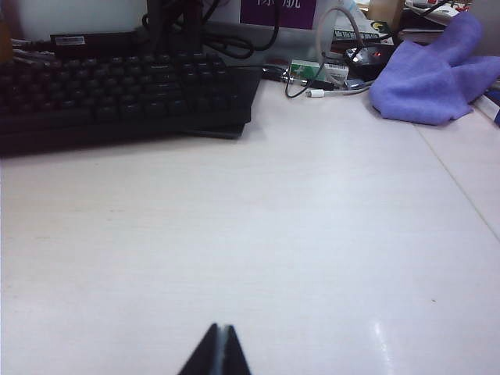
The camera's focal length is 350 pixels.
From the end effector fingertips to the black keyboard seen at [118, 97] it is 0.35 metres.
